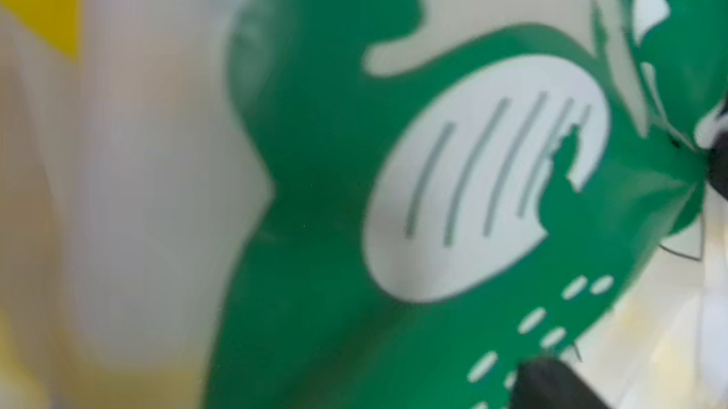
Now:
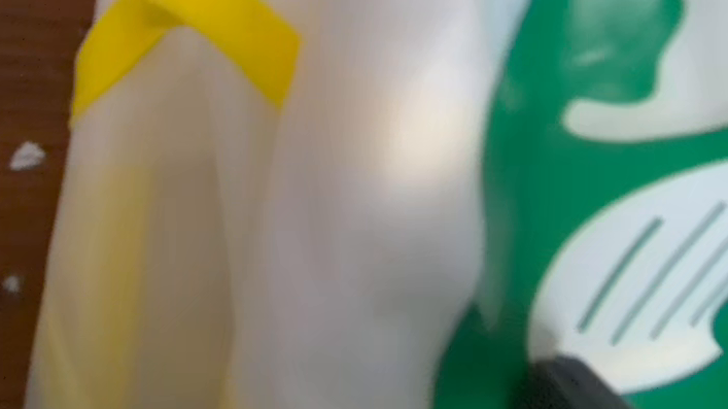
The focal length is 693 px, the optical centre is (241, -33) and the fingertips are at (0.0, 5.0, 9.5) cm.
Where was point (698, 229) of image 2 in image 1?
[489, 125]
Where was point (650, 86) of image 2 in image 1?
[418, 14]
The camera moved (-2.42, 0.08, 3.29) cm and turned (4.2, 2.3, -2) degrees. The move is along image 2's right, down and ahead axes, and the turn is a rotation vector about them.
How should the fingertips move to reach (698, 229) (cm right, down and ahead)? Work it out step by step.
In image 1: (489, 125)
Lens distortion: small
Without the rotation = (489, 125) rotated by (-4.2, -2.3, 2) degrees = (456, 185)
Disparity in x = 456 - 698 = -242 px
Pixels from centre = 456 - 241 = 215 px
Depth = (focal length × move right - pixels from centre × move ahead) / disparity = (693 × (-2.42) - 215 × 3.29) / (-242) = (-1677.06 - 707.35) / (-242) = -2384.41 / (-242) = 9.9 cm
Right of the camera ≈ 6.5 cm
Down from the camera ≈ 3.5 cm
From the fingertips = (right, down, depth) - fingertips = (6.5, 3.5, 9.9) - (0.0, 5.0, 9.5) = (6.5, -1.5, 0.4) cm
Between the fingers? no
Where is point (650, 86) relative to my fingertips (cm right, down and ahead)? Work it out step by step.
In image 1: (418, 14)
Lens distortion: small
Without the rotation = (418, 14) rotated by (-4.2, -2.3, 2) degrees = (387, 70)
Disparity in x = 387 - 650 = -263 px
Pixels from centre = 387 - 241 = 146 px
Depth = (focal length × move right - pixels from centre × move ahead) / disparity = (693 × (-2.42) - 146 × 3.29) / (-263) = (-1677.06 - 480.34) / (-263) = -2157.4 / (-263) = 8.2 cm
Right of the camera = (x - centre x) × depth / focal length = (650 - 241) × 8.2 / 693 = 4.8 cm
Down from the camera = (y - centre y) × depth / focal length = (86 - (-33)) × 8.2 / 693 = 1.4 cm
From the fingertips = (right, down, depth) - fingertips = (4.8, 1.4, 8.2) - (0.0, 5.0, 9.5) = (4.8, -3.6, -1.3) cm
Between the fingers? no
